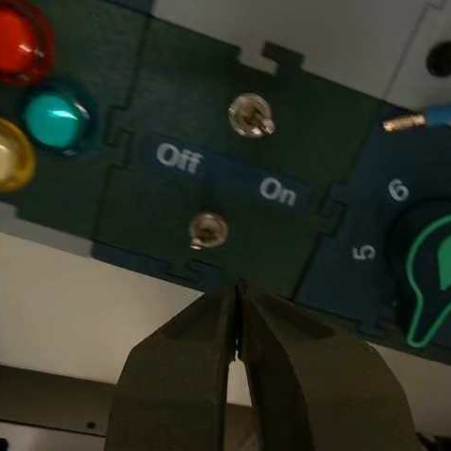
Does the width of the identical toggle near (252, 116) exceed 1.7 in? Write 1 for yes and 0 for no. 0
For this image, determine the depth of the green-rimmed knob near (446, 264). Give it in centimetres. Roughly 16.7 cm from the viewpoint.
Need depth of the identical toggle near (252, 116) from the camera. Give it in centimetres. I'd estimate 16.8 cm.
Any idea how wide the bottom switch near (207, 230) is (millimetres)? I'd say 18 mm.
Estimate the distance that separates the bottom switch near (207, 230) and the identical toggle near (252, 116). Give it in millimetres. Straight line: 54 mm.
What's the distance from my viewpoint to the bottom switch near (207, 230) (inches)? Maybe 7.3 in.
